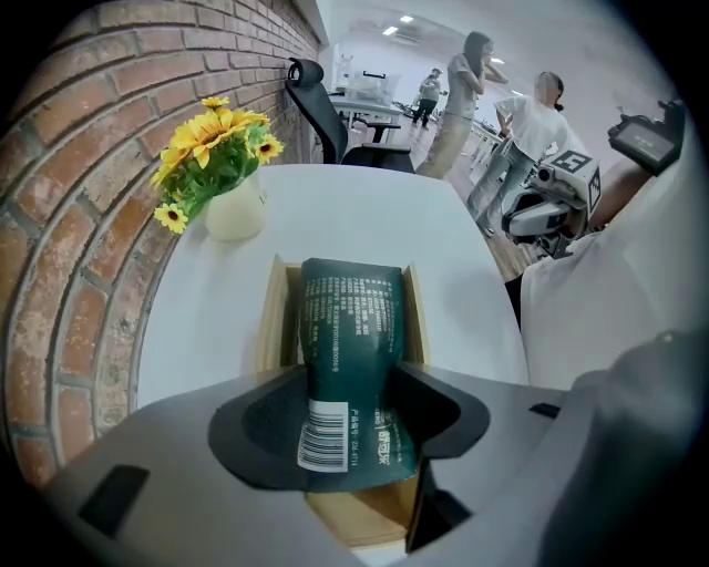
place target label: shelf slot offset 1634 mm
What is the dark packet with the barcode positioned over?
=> A wooden box or tray
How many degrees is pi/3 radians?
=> 60 degrees
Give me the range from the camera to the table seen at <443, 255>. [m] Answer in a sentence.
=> Seen from the camera, the table seen at <443, 255> lies at a depth of 0.260 m.
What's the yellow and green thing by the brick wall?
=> A bunch of sunflower-like flowers
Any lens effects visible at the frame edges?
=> Yes, the corners are black and straight lines bow from the wide-angle lens.
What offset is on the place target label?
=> 1634 mm
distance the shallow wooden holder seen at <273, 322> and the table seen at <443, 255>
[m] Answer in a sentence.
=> distance from the shallow wooden holder seen at <273, 322> to the table seen at <443, 255> is roughly 0.269 m
